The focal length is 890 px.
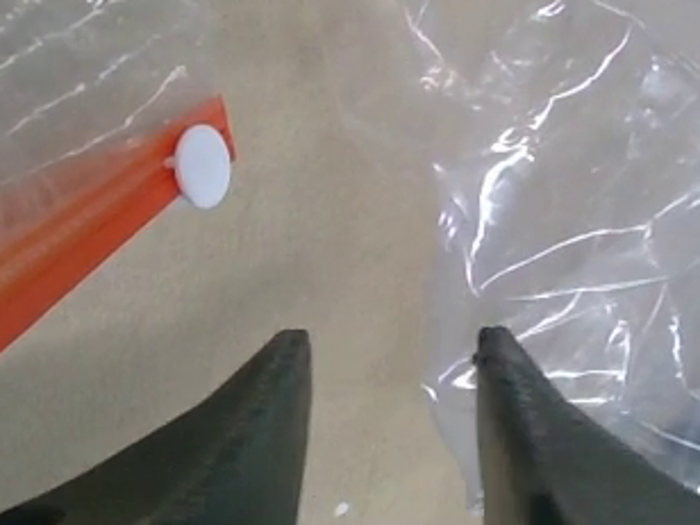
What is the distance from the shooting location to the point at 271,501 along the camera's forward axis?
4.81 inches

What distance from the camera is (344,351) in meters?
0.238

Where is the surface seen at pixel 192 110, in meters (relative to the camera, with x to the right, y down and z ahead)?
(-0.030, -0.030, 0.175)

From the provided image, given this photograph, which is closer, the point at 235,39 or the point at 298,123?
the point at 235,39

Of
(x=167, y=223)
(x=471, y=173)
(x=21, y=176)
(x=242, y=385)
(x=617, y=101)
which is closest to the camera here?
(x=242, y=385)

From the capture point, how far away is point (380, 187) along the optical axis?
224 mm

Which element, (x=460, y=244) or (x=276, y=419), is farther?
(x=460, y=244)

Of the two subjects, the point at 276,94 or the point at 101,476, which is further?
the point at 276,94

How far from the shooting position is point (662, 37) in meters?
0.303

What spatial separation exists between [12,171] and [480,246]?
147 millimetres

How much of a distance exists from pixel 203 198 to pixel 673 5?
212mm

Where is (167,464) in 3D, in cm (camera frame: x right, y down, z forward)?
(-1.8, 2.0, 9.2)

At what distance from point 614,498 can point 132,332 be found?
129 mm

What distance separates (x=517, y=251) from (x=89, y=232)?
6.46 inches

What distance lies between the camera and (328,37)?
0.633 ft

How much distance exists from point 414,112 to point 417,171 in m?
0.017

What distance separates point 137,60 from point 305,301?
0.258 feet

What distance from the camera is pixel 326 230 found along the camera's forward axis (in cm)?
21.6

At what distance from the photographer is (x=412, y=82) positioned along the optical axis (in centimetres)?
21.8

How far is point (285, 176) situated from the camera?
200 millimetres

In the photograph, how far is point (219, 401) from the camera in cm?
11.2

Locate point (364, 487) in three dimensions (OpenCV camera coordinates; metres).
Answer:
(0.005, 0.066, 0.269)

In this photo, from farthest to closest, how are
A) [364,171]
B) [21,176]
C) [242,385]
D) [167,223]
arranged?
[364,171]
[167,223]
[21,176]
[242,385]
